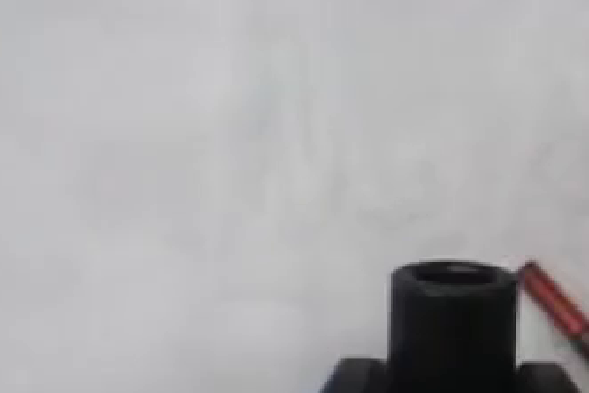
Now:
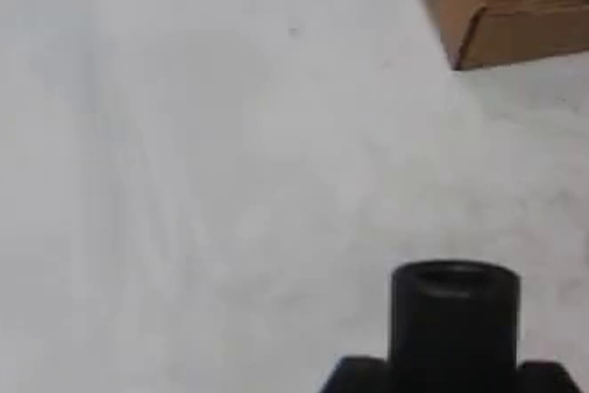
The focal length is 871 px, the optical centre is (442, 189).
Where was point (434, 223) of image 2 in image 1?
out of view
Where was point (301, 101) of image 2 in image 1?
[486, 20]
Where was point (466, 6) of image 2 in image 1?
out of view
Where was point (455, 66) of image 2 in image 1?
out of view
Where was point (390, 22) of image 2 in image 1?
out of view
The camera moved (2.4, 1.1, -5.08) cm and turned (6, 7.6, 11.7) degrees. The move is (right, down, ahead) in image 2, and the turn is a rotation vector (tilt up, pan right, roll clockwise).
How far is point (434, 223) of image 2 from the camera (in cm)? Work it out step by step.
Same point in image 1: out of view, so can't triangulate
Depth by eye ≈ 34.8 cm
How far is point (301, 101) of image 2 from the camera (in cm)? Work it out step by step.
Same point in image 1: (486, 20)
Lens distortion: small
With the camera's turn undone = (486, 20) rotated by (-6, -7.6, -11.7) degrees = (346, 118)
Disparity in x = 346 - 301 = 45 px
Pixels from centre = 346 - 442 = -96 px
Depth = (focal length * move right - pixels from centre * move ahead) / disparity = (871 * 2.4 - (-96) * (-5.08)) / 45 = (2090.4 - 487.68) / 45 = 1602.72 / 45 = 35.6 cm
